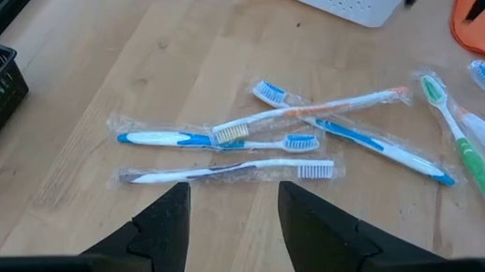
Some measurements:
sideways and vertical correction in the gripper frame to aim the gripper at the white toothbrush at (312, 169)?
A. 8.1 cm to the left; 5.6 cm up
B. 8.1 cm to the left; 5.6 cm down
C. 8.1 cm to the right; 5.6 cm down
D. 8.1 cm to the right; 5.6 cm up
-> C.
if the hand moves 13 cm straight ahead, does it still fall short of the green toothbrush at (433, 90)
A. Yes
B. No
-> A.
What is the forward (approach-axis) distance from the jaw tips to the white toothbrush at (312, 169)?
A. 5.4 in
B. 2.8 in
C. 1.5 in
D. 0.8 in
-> A.
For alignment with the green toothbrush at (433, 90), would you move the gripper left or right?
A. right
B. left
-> A.
